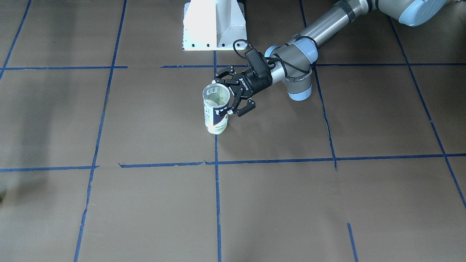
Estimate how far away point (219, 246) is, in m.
0.731
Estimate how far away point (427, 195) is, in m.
0.818
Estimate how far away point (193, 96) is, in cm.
93.4
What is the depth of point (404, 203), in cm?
81.1
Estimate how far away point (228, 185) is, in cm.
80.9
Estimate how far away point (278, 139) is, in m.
0.880
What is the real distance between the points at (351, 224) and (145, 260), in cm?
61.8
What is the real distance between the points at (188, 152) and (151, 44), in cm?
49.8
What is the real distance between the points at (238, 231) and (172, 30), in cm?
84.1
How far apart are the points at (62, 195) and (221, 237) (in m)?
0.507
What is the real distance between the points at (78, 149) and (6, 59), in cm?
50.7
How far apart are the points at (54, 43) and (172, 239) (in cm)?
90.4
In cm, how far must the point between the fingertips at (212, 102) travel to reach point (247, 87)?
10.8
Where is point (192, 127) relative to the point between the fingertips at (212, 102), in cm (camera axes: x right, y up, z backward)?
-8.4, -6.9, -16.0
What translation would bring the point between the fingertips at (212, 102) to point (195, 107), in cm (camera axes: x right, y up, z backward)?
-7.9, 0.7, -19.4
